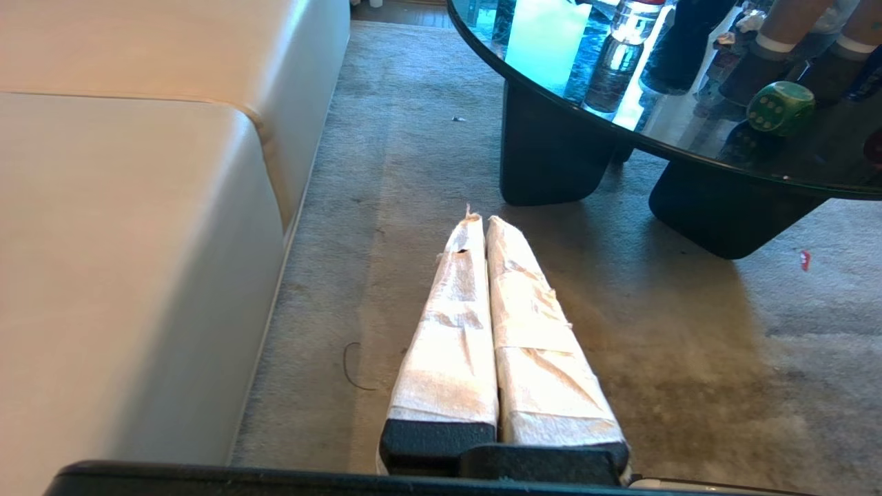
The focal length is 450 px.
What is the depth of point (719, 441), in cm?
74.9
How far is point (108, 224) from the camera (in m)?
0.396
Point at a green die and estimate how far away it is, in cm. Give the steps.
Location: (781, 107)
Edges: (767, 134), (793, 83)
Apparent size = √((793 − 767)² + (134 − 83)²) = 57 px
Actual size ≈ 6.7 cm
Depth = focal length × actual size ÷ apparent size = 450 × 6.7 ÷ 57 = 52.9 cm
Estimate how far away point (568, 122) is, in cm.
88.2
